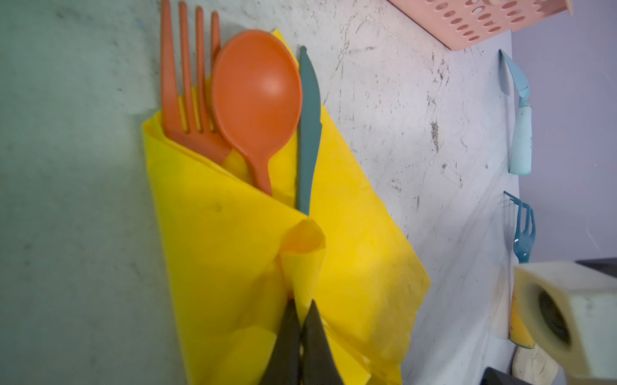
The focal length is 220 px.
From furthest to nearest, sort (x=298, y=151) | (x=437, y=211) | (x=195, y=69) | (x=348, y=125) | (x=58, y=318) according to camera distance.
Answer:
(x=437, y=211) → (x=348, y=125) → (x=298, y=151) → (x=195, y=69) → (x=58, y=318)

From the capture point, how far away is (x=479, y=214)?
0.893 feet

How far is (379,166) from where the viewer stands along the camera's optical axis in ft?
0.502

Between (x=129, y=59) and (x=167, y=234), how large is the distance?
57 mm

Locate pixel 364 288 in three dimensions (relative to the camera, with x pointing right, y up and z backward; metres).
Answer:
(0.039, -0.059, -0.137)

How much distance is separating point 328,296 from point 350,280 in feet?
0.059

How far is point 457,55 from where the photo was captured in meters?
0.247

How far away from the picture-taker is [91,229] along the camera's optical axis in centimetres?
6.6

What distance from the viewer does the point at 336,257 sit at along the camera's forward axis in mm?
125

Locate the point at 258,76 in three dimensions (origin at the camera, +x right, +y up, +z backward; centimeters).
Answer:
(-1.9, 4.6, -9.4)

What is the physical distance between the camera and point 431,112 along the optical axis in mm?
203

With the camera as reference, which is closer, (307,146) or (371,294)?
(307,146)

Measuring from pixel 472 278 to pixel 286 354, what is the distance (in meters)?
0.276

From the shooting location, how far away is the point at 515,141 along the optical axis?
353 mm

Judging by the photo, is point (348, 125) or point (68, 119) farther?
point (348, 125)

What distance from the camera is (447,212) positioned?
217mm

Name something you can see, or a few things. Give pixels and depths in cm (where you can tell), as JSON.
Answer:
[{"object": "teal knife", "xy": [308, 127], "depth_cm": 11.4}, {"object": "yellow paper napkin", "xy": [234, 249]}, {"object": "orange fork", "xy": [186, 83], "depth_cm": 8.2}, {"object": "orange spoon", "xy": [257, 90], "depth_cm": 9.4}]

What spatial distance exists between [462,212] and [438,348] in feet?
0.427
